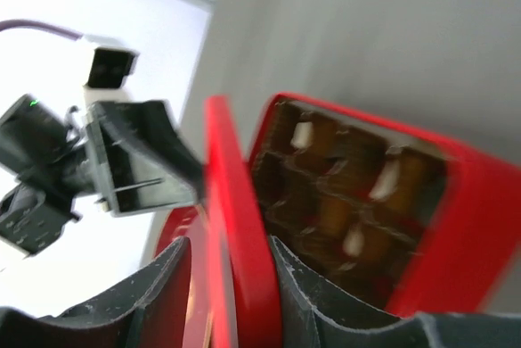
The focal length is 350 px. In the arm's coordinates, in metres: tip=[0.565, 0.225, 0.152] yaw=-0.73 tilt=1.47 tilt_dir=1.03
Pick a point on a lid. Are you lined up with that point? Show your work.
Lid: pixel (227, 228)
Going straight down, the gripper lands at: (408, 277)
Error right in the picture ≈ 0.016 m (measured in the arm's xy plane; from this camera angle, the point appears left of the landing spot)
Error up in the picture ≈ 0.000 m
Picture right, in the arm's axes = (cos(yaw), sin(yaw)) = (cos(-0.73), sin(-0.73)) = (0.745, -0.667)
Picture up, in the arm's axes = (-sin(yaw), cos(yaw)) = (0.667, 0.745)
Move = error right * picture right + error up * picture up = 0.016 * (0.745, -0.667) + 0.000 * (0.667, 0.745) = (0.012, -0.011) m
Goal = tip + move = (0.565, 0.225) + (0.012, -0.011) = (0.577, 0.214) m
Length of the move = sqrt(0.012^2 + (-0.011)^2) = 0.016 m
Lined up (within 0.02 m)? 0.016 < 0.02, so yes
